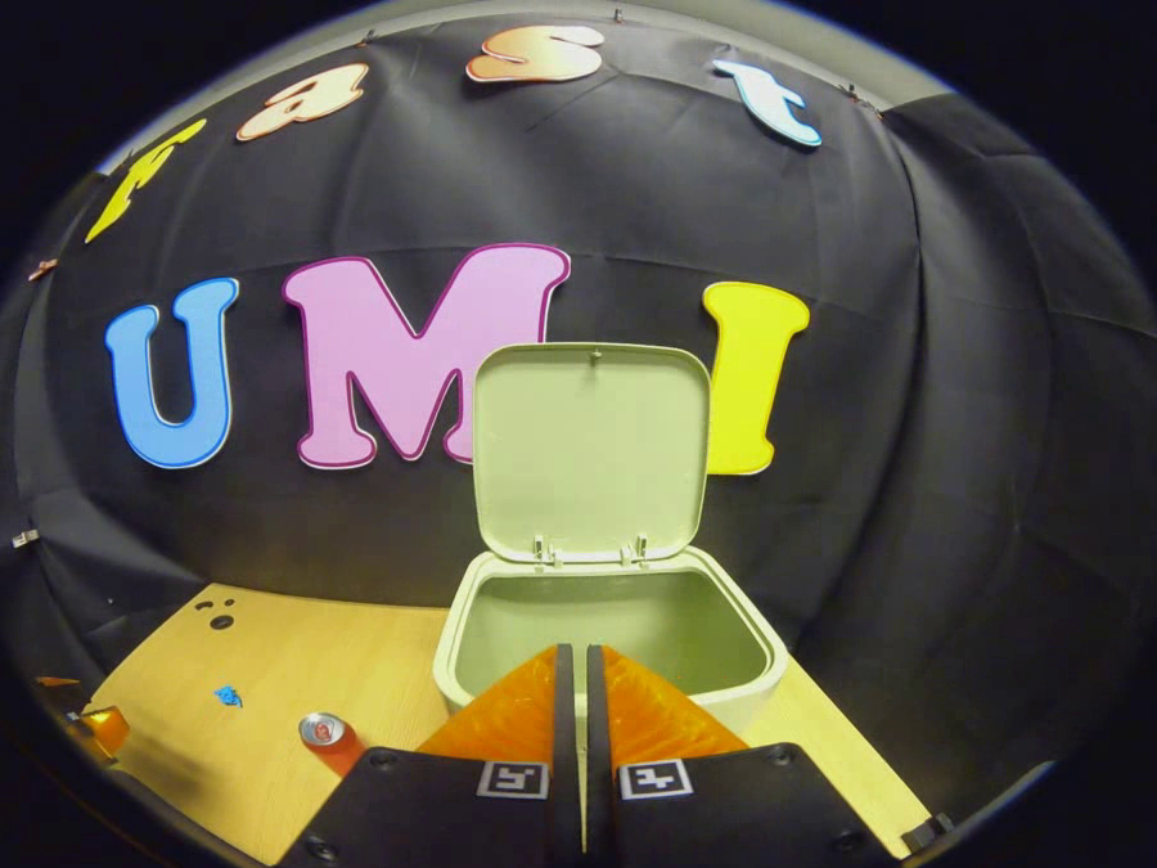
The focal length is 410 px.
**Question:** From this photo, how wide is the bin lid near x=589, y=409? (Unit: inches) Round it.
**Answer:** 7 inches

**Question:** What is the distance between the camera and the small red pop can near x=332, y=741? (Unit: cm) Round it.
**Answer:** It's about 26 centimetres away.

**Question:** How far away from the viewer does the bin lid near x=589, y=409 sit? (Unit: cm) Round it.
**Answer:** Looks like 31 centimetres.

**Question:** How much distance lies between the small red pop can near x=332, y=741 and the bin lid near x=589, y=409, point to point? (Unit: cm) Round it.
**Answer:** It's about 42 centimetres.

